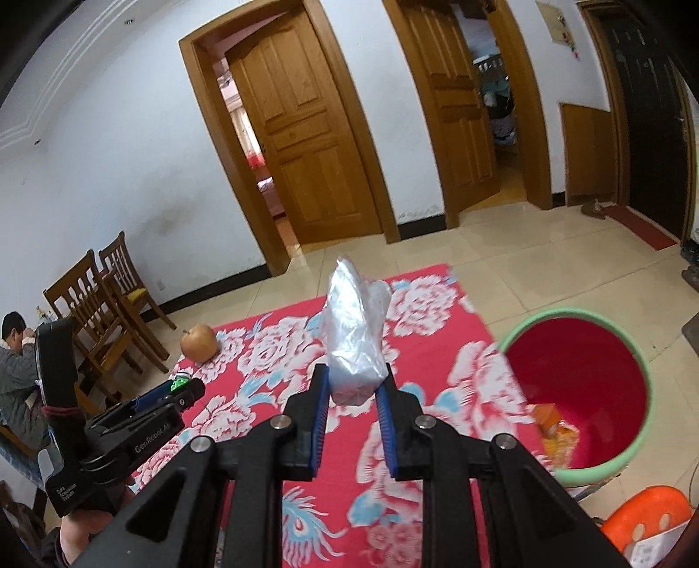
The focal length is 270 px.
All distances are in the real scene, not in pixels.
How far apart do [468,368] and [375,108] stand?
1640mm

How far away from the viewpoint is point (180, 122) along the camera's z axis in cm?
125.9

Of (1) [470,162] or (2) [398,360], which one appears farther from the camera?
(1) [470,162]

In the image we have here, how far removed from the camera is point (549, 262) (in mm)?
1176

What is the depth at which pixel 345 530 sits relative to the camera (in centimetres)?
17.2

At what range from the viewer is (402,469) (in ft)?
0.215

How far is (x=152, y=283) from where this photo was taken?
6.630ft

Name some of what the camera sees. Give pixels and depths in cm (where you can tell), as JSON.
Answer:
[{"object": "green toy", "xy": [178, 385]}, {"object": "person", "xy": [17, 375]}, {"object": "crumpled clear plastic bag", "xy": [356, 323]}, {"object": "green-rimmed bin", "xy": [568, 311], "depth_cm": 29.2}, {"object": "orange stool", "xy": [646, 511]}]

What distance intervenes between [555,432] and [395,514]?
13.83 inches

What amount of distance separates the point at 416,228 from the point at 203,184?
1555mm

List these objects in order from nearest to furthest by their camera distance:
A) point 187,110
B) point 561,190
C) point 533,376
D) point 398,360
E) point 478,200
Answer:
point 398,360, point 533,376, point 187,110, point 561,190, point 478,200

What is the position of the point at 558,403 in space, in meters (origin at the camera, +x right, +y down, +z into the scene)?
(0.392, 0.187, 0.368)

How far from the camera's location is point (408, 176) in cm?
158.7

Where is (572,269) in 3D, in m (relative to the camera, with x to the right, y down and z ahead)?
(1.192, -0.186, 1.069)

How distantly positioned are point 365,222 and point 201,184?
1.278 m

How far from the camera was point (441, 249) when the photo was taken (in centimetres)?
160.9

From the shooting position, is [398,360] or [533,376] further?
[533,376]

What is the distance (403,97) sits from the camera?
1.264 metres
